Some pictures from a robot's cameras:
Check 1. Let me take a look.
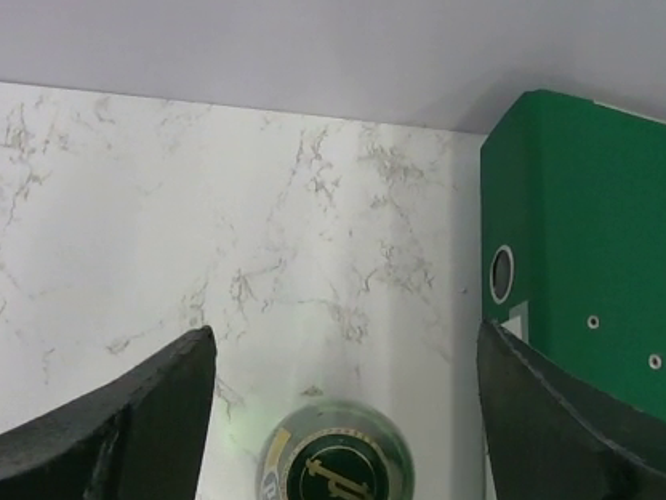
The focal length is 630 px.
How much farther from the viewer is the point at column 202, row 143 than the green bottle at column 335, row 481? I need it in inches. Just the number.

9.6

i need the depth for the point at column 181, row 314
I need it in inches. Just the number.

14.0

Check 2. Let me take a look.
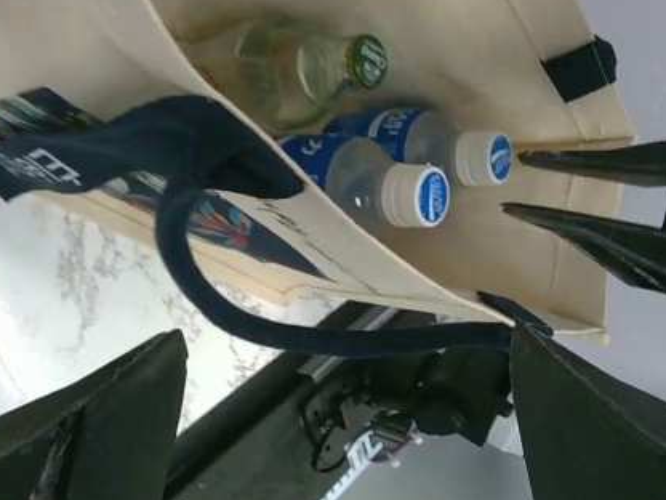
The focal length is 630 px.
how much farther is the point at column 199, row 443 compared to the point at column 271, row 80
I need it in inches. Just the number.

5.3

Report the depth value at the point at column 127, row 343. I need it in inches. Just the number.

16.5

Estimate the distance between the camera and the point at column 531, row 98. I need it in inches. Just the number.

14.0

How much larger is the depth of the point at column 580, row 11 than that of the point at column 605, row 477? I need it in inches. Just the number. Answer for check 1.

8.3

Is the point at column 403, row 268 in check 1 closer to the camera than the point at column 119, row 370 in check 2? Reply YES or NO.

NO

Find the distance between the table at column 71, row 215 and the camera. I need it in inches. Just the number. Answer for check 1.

14.9

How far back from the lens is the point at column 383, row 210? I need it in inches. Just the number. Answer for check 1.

14.9

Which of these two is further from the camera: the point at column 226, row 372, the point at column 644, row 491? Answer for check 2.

point at column 226, row 372

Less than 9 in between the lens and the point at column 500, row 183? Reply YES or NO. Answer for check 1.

NO

